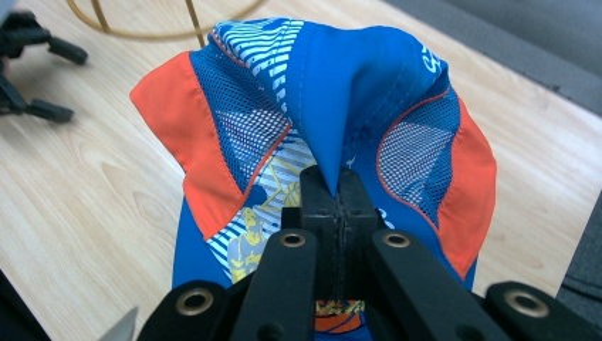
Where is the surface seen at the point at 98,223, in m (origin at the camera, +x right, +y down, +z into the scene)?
(-0.208, 0.055, 0.315)

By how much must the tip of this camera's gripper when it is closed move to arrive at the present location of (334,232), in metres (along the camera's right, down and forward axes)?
(0.000, 0.010, -0.031)

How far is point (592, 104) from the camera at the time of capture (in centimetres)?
118.1

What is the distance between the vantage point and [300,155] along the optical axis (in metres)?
0.131

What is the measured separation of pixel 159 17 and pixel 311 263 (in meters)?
0.519

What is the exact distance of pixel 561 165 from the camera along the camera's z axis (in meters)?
0.369

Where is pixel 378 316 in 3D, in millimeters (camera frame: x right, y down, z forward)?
(18, 33, 70)

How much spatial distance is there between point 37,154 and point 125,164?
0.102 meters

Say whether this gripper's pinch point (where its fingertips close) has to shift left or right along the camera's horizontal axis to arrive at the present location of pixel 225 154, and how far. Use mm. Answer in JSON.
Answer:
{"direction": "left", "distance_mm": 43}

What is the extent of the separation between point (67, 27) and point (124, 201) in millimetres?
307

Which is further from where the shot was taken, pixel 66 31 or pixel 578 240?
pixel 66 31

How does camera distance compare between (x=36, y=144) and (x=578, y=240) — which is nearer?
(x=578, y=240)

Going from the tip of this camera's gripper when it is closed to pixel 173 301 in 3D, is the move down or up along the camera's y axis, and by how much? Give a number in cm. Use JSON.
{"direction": "down", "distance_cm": 1.7}

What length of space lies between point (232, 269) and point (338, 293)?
2.33 inches

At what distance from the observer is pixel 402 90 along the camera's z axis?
0.118 m

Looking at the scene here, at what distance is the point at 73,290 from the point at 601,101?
5.527 ft

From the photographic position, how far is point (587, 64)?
1.275 meters

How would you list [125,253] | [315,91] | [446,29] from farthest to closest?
[446,29]
[125,253]
[315,91]

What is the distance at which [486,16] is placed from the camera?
55.00 inches

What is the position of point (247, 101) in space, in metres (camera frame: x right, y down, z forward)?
(-0.023, -0.030, 0.133)

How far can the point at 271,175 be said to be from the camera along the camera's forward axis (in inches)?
5.21

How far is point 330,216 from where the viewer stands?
81 mm

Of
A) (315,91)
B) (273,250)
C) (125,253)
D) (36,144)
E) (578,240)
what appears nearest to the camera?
(273,250)

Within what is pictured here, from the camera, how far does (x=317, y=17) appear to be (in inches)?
18.71

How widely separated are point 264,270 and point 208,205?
3.44 inches

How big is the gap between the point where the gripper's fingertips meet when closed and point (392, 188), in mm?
37

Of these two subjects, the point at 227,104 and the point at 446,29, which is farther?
the point at 446,29
